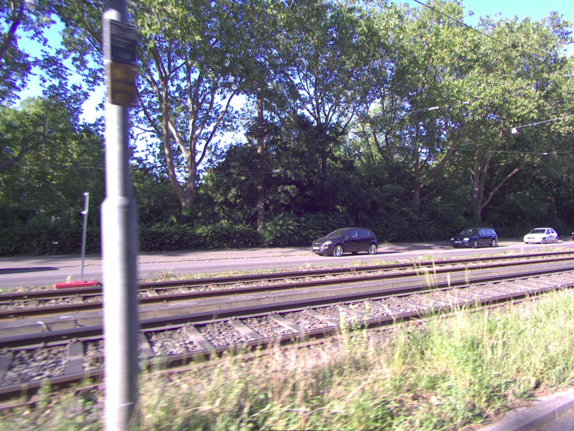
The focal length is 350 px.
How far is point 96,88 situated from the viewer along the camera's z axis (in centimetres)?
176

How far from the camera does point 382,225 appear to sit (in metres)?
28.5

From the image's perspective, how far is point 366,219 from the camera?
28.6m

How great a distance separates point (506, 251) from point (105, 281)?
1649cm

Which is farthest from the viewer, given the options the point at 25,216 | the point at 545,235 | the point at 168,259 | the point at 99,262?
the point at 545,235

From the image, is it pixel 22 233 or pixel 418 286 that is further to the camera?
pixel 22 233

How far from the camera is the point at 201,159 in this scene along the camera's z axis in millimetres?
24825

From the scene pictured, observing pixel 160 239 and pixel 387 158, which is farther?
pixel 387 158

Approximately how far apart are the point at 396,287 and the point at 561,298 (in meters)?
2.79

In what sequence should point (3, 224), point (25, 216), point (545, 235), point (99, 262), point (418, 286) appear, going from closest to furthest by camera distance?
point (418, 286), point (99, 262), point (3, 224), point (25, 216), point (545, 235)

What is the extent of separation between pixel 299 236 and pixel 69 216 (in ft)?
43.5

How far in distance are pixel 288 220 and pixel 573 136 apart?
31563 millimetres

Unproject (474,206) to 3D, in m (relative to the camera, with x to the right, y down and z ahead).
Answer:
(20.78, -0.93, 38.65)

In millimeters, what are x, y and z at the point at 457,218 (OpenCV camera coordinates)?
(16204, 270, 33063)

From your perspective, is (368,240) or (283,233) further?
(283,233)

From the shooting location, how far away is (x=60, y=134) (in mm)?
22504

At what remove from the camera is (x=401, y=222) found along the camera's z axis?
29.3 meters

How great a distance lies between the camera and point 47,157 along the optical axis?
86.5ft

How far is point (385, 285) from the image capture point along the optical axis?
305 inches

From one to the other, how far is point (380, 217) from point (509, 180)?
75.7 ft

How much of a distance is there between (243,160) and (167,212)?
17.6 ft

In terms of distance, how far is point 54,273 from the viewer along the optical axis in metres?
11.1

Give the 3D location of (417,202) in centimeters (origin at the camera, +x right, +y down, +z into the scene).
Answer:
(1130, -109, 3039)
